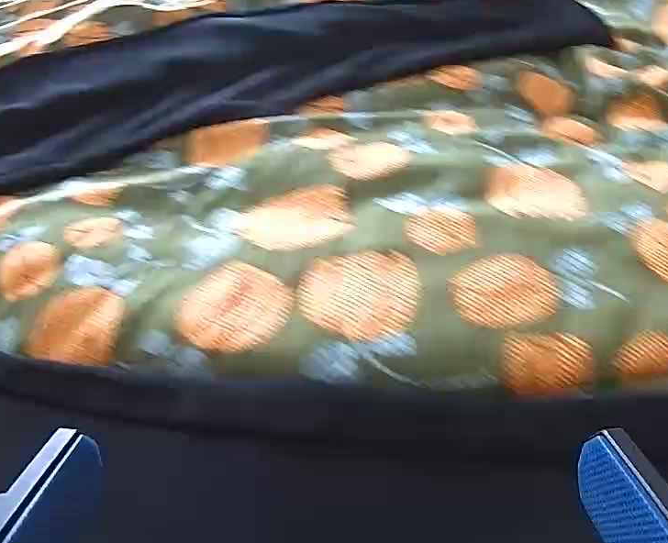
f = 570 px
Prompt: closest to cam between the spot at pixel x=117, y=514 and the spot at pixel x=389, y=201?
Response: the spot at pixel x=117, y=514

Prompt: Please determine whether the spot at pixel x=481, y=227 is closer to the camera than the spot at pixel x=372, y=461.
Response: no

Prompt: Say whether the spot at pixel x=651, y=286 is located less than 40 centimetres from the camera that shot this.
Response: yes

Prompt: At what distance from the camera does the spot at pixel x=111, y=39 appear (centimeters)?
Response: 42.7 centimetres

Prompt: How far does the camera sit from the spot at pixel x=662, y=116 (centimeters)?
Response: 30.8 centimetres

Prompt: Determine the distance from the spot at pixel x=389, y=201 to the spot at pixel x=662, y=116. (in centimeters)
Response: 19.7 centimetres

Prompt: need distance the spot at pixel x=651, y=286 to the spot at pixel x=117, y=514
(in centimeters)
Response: 22.9 centimetres

